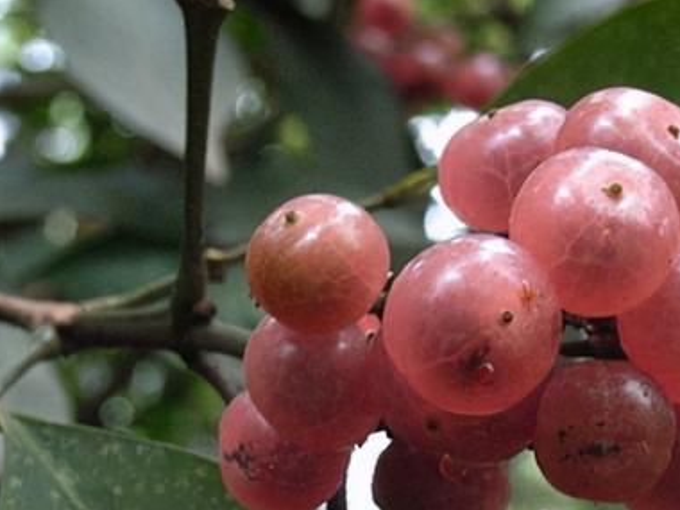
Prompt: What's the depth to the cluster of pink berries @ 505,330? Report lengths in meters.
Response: 0.123m.

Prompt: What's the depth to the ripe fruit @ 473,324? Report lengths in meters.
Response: 0.123m.

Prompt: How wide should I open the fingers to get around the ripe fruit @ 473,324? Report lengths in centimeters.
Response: 1.1cm.

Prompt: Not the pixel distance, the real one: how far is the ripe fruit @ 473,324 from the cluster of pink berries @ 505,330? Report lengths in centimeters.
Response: 0.2cm.

